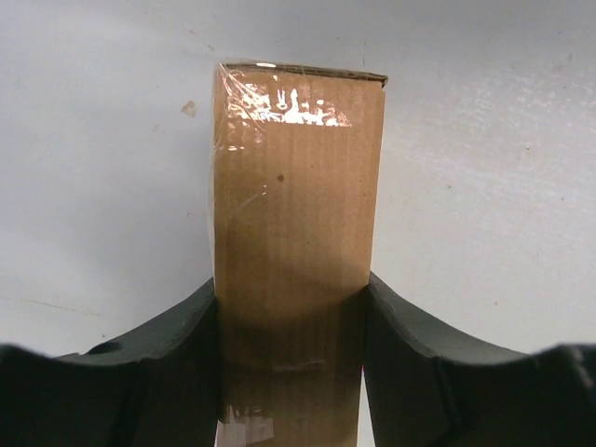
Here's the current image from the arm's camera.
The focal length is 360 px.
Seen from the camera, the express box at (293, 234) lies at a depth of 11 centimetres.
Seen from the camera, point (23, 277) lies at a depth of 24 centimetres.
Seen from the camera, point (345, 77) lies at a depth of 11 centimetres.
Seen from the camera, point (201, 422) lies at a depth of 10 centimetres.
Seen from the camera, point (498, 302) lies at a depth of 19 centimetres.
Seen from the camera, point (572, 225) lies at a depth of 18 centimetres.
